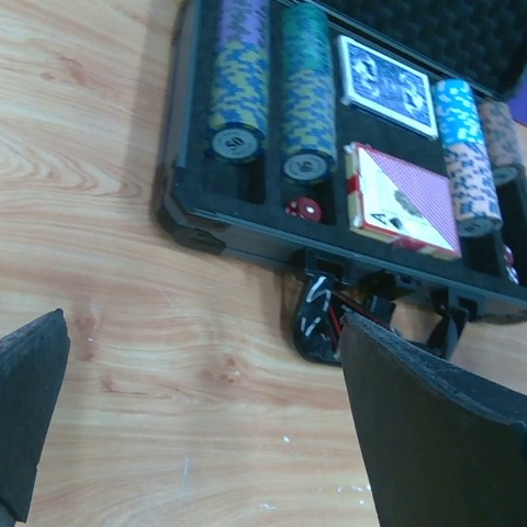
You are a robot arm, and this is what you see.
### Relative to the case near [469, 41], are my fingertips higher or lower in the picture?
lower

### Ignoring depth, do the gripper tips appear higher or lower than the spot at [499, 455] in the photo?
higher

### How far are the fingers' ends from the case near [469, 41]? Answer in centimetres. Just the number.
44.5

